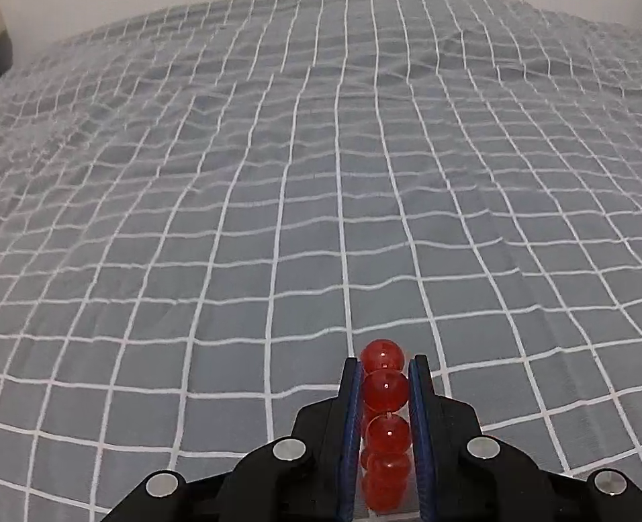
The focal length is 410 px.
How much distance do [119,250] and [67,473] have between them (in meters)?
0.189

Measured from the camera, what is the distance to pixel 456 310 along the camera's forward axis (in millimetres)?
242

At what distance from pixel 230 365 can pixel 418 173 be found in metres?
0.245

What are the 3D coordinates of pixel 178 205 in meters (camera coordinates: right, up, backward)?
(-0.131, 0.050, -0.361)

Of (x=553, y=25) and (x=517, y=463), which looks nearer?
(x=517, y=463)

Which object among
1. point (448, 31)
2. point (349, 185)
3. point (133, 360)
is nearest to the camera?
point (133, 360)

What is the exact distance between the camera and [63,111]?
0.594 metres

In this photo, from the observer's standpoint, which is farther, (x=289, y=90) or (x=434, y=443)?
(x=289, y=90)

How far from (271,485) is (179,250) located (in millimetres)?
273

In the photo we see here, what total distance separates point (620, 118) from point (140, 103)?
718mm

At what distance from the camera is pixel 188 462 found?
183 mm

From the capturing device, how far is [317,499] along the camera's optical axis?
2.52 inches

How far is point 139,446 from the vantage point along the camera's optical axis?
0.189m

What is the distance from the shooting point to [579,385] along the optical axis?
19.0cm

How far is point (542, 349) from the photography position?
0.212 meters

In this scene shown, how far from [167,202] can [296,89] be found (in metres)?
0.264

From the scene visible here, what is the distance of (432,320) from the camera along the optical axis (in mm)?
238

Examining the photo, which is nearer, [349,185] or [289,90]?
[349,185]

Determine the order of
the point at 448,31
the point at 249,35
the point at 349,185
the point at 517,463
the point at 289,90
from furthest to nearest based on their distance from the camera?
the point at 249,35
the point at 448,31
the point at 289,90
the point at 349,185
the point at 517,463

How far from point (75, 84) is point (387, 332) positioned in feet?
2.478

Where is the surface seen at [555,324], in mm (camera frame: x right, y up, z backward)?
(146, -39, -227)

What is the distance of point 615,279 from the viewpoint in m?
0.253

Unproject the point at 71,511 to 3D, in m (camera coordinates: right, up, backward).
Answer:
(-0.139, -0.128, -0.160)
